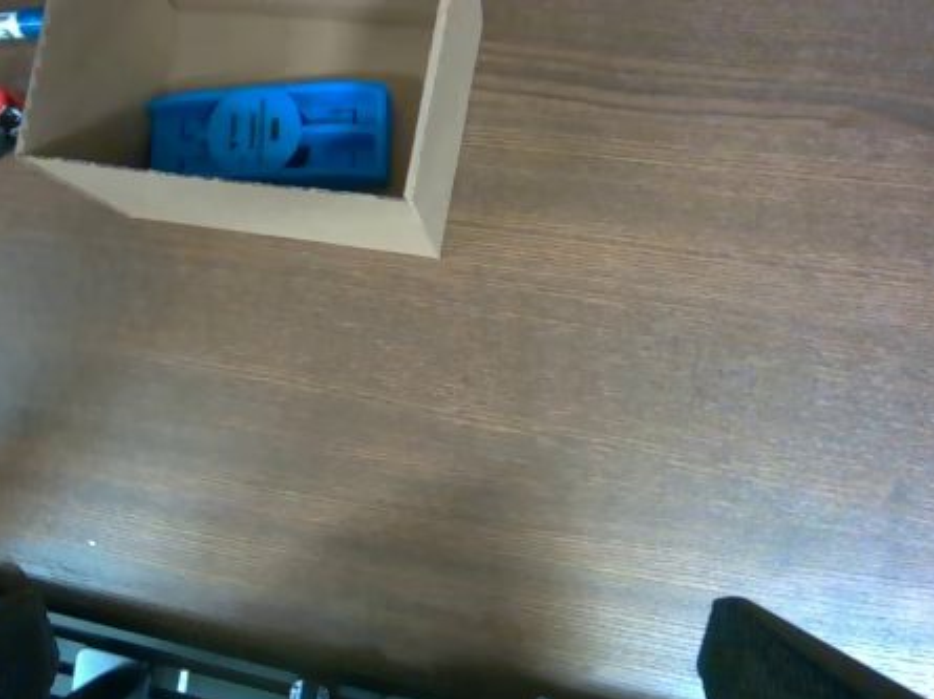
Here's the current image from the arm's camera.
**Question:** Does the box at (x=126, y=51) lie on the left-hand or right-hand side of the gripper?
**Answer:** Left, as far as I can tell.

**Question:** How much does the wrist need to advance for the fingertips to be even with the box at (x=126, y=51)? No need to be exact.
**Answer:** About 34 cm, forward only.

